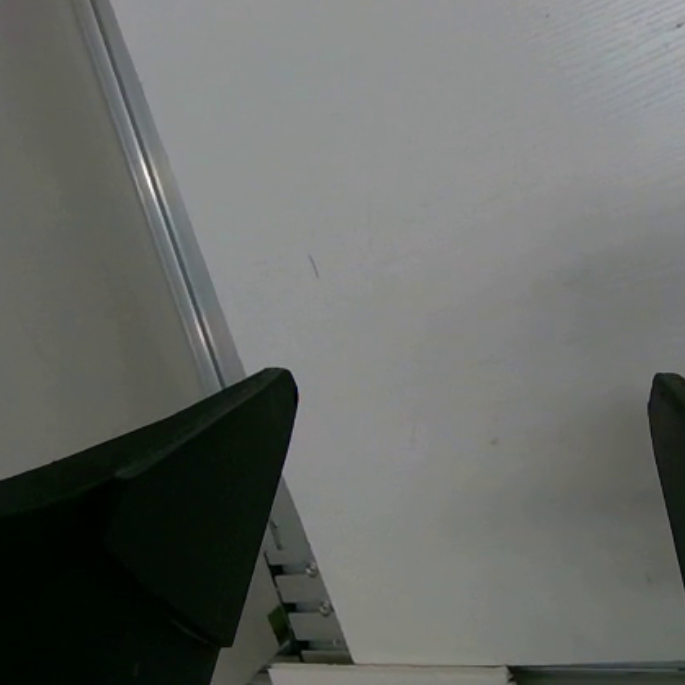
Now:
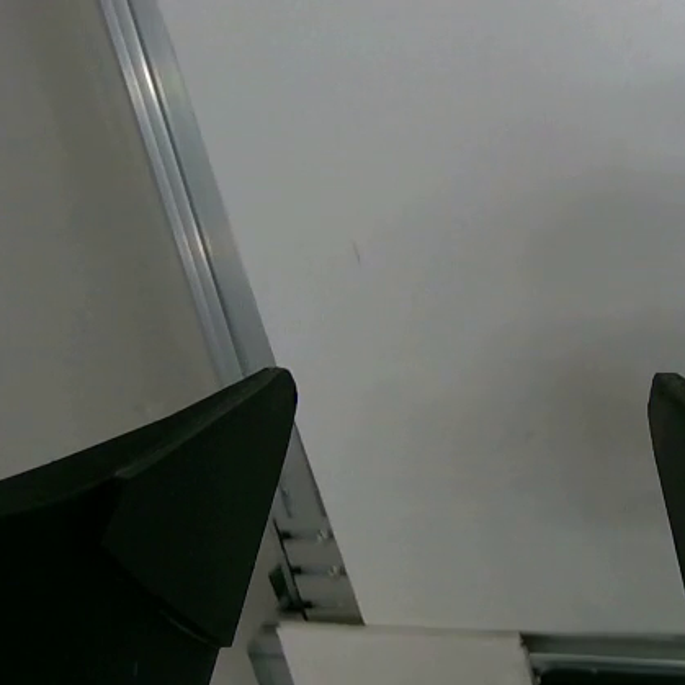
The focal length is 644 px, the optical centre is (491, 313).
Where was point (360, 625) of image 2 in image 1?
[349, 664]
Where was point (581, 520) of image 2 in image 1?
[557, 535]
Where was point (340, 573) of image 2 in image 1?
[329, 610]
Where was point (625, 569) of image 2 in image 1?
[609, 589]
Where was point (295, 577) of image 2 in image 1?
[289, 616]
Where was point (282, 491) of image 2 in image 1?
[273, 519]
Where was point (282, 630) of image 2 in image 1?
[274, 670]
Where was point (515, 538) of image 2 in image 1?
[493, 559]
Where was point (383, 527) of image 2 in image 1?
[363, 554]
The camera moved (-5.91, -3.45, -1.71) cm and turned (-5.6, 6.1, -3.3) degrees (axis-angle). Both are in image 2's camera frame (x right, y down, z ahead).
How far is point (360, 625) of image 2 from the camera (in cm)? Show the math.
Match in image 1: (349, 664)
Lens distortion: small
Corrected for the turn = (349, 664) rotated by (5.6, -6.1, 3.3) degrees = (265, 585)
Shift in x = 265 − 360 = -95 px
Pixels from centre = 265 − 491 = -226 px
Depth = (focal length × move right − pixels from centre × move ahead) ÷ shift = (644 × (-5.91) − (-226) × (-1.71)) ÷ (-95) = (-3806.04 − 386.46) ÷ (-95) = -4192.5 ÷ (-95) = 44.1 cm
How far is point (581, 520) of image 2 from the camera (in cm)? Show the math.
Match in image 1: (557, 535)
Lens distortion: small
Corrected for the turn = (557, 535) rotated by (5.6, -6.1, 3.3) degrees = (477, 467)
Shift in x = 477 − 581 = -104 px
Pixels from centre = 477 − 491 = -14 px
Depth = (focal length × move right − pixels from centre × move ahead) ÷ shift = (644 × (-5.91) − (-14) × (-1.71)) ÷ (-104) = (-3806.04 − 23.94) ÷ (-104) = -3829.98 ÷ (-104) = 36.8 cm
